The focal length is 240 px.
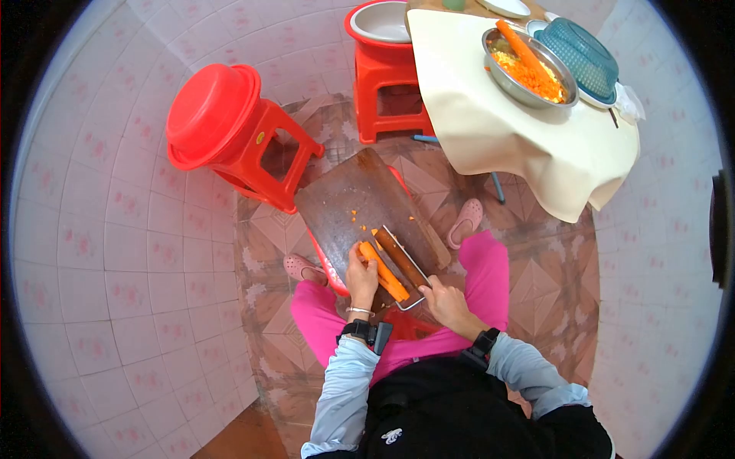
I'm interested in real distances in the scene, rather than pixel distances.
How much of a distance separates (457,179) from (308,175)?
73.8cm

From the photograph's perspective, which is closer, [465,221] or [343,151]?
[465,221]

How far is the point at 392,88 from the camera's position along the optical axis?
118.6 cm

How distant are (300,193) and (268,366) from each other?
39.86 inches

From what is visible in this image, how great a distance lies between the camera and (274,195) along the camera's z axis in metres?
0.935

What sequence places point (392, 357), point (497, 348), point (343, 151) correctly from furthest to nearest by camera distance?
point (343, 151) → point (392, 357) → point (497, 348)

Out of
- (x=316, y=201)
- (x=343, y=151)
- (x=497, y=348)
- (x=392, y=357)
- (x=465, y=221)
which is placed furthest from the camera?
(x=343, y=151)

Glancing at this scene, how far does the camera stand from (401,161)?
3.636 ft

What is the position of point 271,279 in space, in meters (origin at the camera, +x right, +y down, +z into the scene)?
(-0.493, 0.247, 1.090)

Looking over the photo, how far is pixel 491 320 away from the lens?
0.497 meters

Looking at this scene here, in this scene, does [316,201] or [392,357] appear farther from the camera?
[316,201]

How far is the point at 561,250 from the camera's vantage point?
3.249 ft

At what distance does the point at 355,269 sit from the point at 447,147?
13.33 inches

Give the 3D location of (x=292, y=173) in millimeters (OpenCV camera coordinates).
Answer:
(-338, -244, 963)

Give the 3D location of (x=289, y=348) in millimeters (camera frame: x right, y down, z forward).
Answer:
(-405, 593, 1030)

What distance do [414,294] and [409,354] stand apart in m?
0.150

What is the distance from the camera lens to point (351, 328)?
1.325 feet

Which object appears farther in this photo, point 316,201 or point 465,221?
point 465,221

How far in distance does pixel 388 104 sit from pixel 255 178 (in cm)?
84.4

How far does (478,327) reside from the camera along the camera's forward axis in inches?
14.88

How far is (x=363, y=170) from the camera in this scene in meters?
0.597

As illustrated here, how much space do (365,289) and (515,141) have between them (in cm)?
43.0

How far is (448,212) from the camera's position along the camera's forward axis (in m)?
1.064
